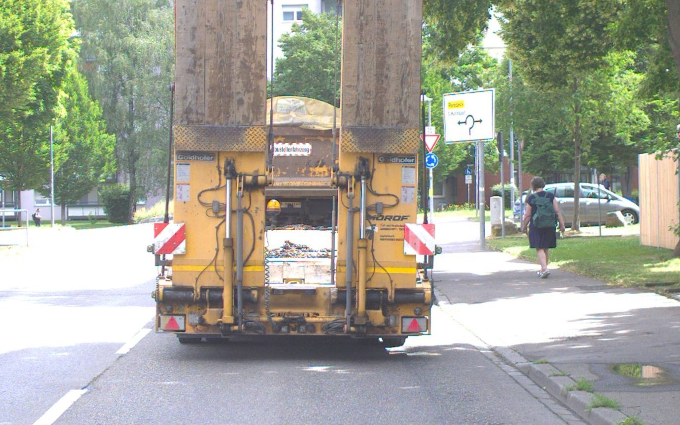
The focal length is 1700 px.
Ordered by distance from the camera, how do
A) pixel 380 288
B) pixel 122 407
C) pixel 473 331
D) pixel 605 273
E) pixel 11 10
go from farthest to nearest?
pixel 11 10 → pixel 605 273 → pixel 473 331 → pixel 380 288 → pixel 122 407

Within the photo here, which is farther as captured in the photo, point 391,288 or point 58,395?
point 391,288

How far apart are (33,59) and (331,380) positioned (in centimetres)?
4942

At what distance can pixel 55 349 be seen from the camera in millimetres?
16799

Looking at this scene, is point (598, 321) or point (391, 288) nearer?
point (391, 288)

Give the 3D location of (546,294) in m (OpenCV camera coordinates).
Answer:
(2.94, 1.15, 24.33)

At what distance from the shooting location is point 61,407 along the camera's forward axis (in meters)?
12.3

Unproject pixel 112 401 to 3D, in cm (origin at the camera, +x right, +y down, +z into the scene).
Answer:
(-171, 141, 1278)

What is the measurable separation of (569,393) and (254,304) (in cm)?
315

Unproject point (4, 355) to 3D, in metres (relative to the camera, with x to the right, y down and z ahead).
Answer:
(-3.21, 1.36, 16.28)

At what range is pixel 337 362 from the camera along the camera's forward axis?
1592cm

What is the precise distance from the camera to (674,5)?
30.8 meters

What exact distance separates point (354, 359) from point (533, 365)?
5.64ft

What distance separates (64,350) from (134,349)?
27.0 inches

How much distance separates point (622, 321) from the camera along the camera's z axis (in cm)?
1939

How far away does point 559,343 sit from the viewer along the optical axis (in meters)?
17.5

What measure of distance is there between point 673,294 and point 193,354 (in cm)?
862

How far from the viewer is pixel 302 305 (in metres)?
15.3

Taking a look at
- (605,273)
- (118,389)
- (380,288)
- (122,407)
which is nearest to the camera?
(122,407)

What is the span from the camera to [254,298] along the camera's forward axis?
1494 centimetres

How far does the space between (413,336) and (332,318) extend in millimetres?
742

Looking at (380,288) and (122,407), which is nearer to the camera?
(122,407)

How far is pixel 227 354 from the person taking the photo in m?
16.5
